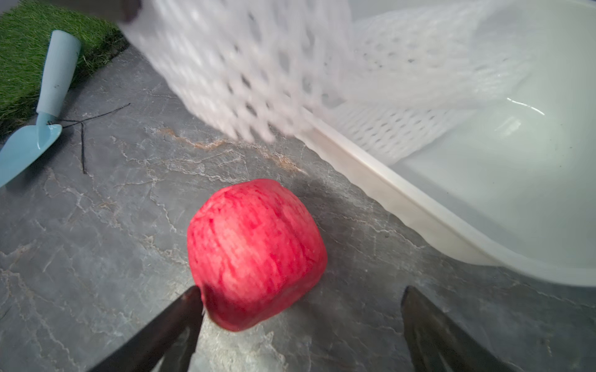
range offset pixel column 157, row 169 behind pixel column 438, row 207 (metres): 0.116
far object pixel column 250, row 200 vs pixel column 536, row 109: pixel column 536, row 109
pixel column 57, row 184 depth value (metres): 0.221
direct distance pixel column 135, row 116–pixel column 250, row 200 (metres): 0.235
estimated depth of pixel column 135, row 116 (metres): 0.244
